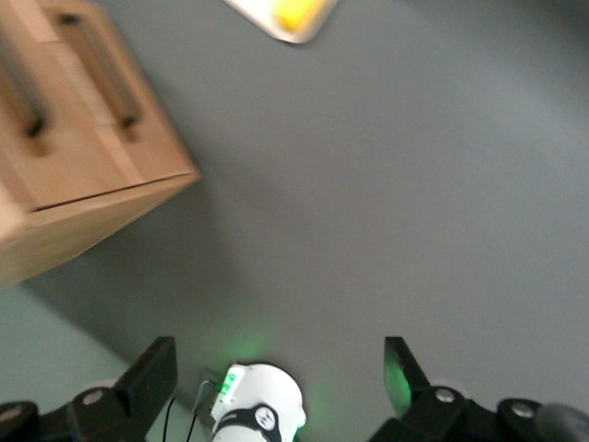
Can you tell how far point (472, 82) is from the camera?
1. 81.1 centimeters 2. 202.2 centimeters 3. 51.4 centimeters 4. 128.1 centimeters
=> 3
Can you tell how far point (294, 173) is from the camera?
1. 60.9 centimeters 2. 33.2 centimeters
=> 1
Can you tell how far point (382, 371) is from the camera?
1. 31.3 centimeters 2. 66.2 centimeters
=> 2
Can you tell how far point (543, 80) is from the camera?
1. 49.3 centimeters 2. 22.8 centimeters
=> 1
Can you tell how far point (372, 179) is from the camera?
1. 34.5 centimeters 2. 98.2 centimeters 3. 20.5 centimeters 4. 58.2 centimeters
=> 4
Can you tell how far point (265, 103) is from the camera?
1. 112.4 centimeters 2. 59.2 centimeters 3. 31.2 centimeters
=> 2
